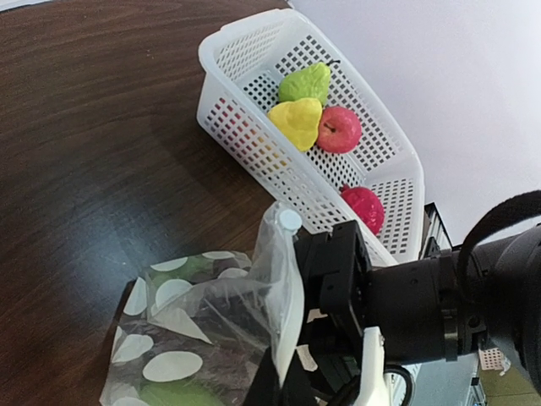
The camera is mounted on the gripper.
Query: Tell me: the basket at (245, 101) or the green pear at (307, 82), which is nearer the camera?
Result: the basket
